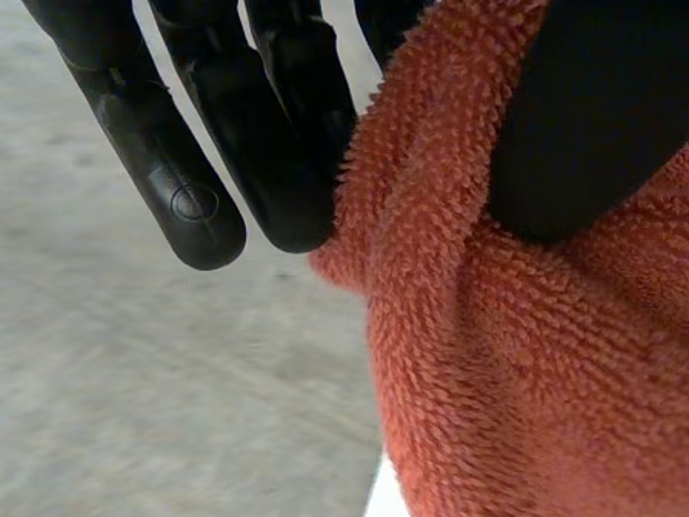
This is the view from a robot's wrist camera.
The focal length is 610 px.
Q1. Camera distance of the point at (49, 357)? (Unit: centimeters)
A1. approximately 47 centimeters

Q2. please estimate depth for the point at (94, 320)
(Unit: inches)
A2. approximately 20 inches

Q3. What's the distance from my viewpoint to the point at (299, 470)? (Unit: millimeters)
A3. approximately 525 millimeters

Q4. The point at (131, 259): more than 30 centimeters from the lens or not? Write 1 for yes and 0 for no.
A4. 1

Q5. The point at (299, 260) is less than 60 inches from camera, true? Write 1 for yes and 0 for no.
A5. 1

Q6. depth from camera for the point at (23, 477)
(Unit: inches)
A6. approximately 17 inches

